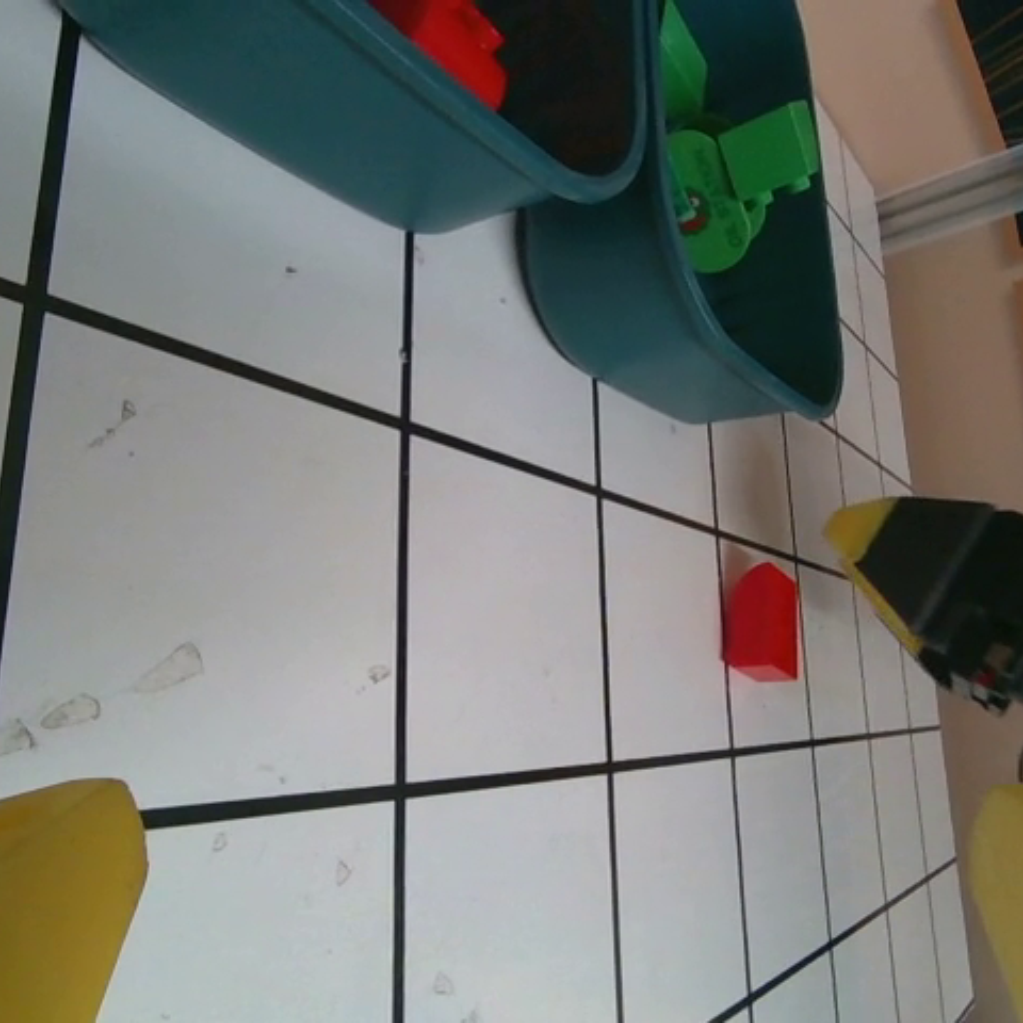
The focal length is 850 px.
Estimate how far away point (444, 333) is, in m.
0.261
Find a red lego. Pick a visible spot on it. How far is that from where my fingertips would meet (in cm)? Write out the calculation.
Where the fingertips would meet: at (556, 823), depth ≈ 9.4 cm
Red lego: at (764, 608), depth ≈ 38.4 cm
Forward = object depth - fingertip depth = 38.4 - 9.4 = 29.0 cm
Right of the fingertips ≈ 9.9 cm
Down from the fingertips ≈ 0.8 cm
Straight-line distance = √(forward² + right² + down²) = √(29.0² + 9.9² + 0.8²) = 30.7 cm
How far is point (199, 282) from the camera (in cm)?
19.4
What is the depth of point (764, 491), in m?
0.452
